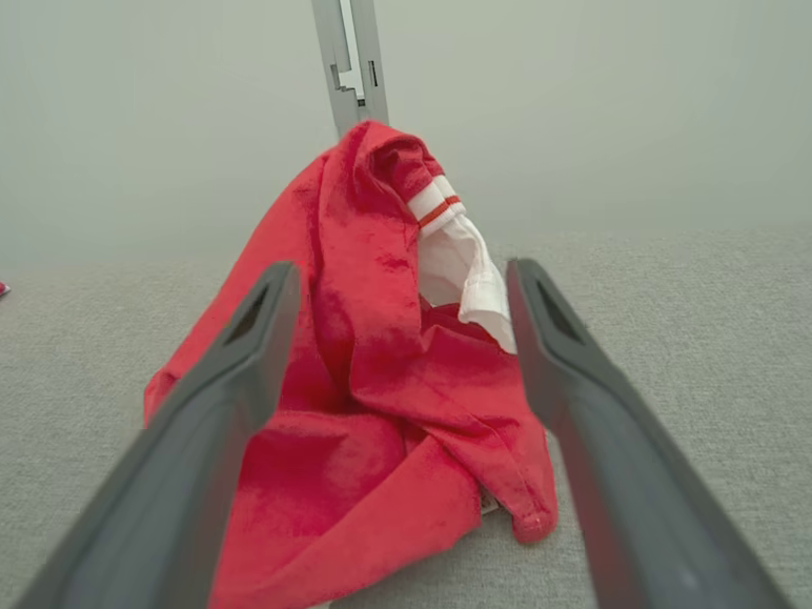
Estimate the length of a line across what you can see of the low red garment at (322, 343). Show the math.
True size: about 15.1 cm
Edges: (279, 198), (390, 572)
Apparent size = sqrt((390 - 279)^2 + (572 - 198)^2) = 390 px
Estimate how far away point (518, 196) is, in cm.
75.6
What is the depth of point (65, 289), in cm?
49.8
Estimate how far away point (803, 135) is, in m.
0.66
